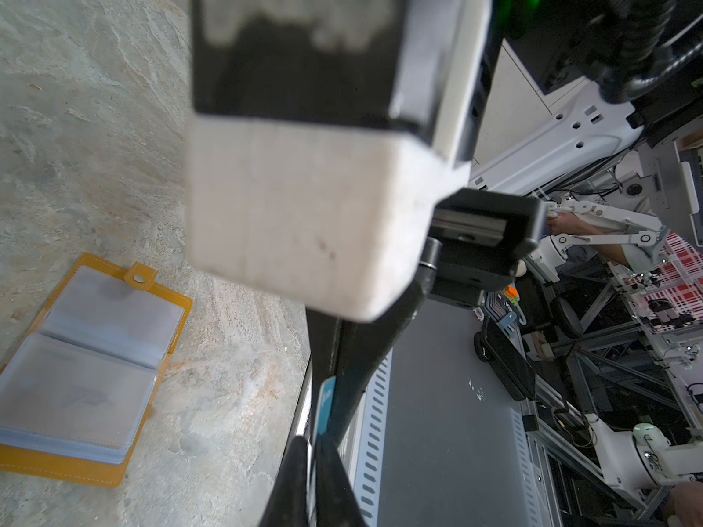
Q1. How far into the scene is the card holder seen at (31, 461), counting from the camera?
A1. 16.6 cm

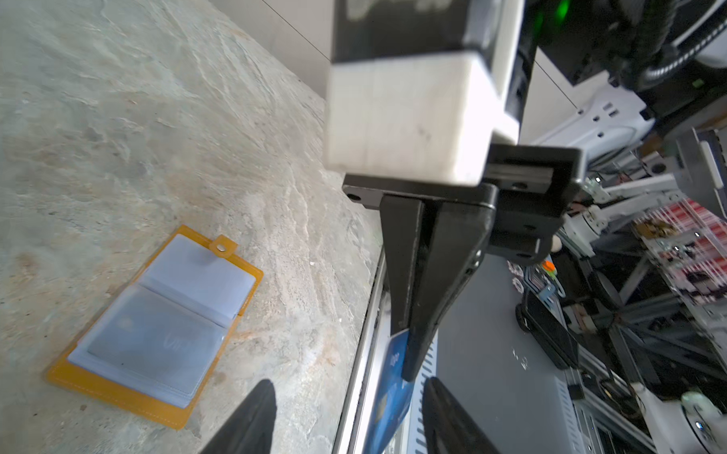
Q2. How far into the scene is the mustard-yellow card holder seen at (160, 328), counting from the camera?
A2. 23.2 cm

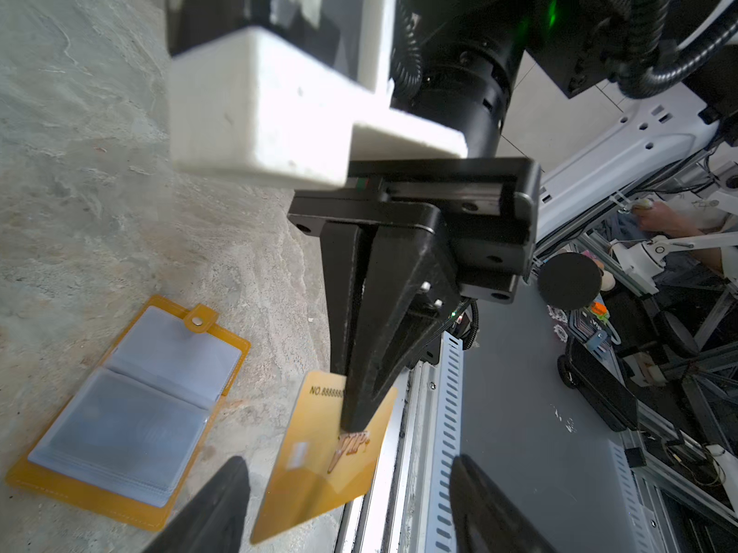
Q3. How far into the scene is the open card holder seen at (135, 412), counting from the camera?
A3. 23.1 cm

